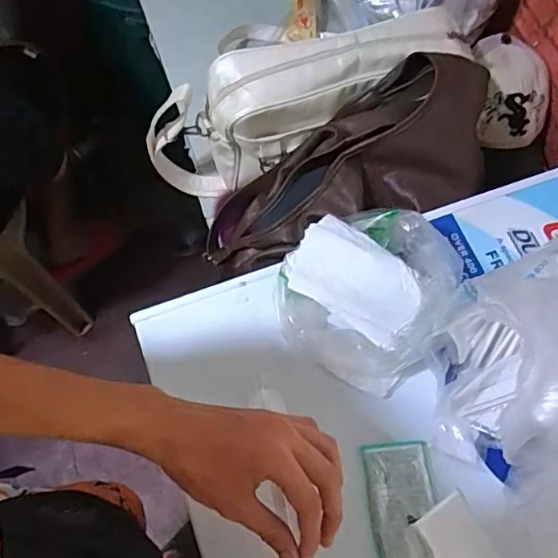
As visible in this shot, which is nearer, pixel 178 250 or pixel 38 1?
pixel 38 1

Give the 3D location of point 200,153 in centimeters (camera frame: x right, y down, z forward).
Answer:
(-12.0, -19.2, 83.8)

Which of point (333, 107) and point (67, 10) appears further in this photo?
point (67, 10)

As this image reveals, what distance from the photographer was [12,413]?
37.1 centimetres

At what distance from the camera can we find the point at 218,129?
0.645 m

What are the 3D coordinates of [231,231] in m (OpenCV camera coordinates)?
(-0.064, -0.063, 0.735)

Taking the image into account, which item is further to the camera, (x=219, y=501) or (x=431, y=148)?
(x=431, y=148)

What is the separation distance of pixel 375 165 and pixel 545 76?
1.019 feet

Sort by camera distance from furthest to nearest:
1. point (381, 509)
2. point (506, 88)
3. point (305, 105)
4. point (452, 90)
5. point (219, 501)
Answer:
point (506, 88) > point (305, 105) > point (452, 90) > point (381, 509) > point (219, 501)

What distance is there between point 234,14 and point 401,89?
427 mm

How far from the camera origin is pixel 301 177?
0.658 metres

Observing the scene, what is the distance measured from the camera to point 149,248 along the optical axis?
1526 mm

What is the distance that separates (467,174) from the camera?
628 millimetres

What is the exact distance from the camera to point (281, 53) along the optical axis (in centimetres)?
61.5

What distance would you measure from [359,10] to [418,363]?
498 millimetres

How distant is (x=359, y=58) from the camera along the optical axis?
60.9cm

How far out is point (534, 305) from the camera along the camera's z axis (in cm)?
46.7

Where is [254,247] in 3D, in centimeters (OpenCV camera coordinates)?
(-3.0, -3.9, 68.2)

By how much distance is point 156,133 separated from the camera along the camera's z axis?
68.5 cm

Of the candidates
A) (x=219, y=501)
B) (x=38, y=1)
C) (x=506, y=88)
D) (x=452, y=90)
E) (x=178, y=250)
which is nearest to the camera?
(x=219, y=501)

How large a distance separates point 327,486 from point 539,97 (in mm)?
615

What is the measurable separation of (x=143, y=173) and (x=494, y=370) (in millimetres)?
1370

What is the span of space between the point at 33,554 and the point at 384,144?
493 millimetres
